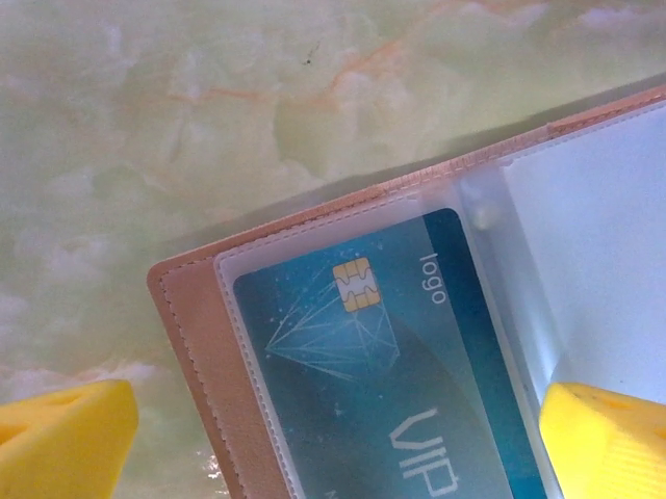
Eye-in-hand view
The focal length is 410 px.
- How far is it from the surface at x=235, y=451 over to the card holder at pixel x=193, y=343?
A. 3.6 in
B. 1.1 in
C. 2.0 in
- B.
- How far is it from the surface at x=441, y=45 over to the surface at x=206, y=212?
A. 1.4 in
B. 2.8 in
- B.
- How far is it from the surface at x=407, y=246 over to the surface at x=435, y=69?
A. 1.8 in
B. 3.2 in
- A.
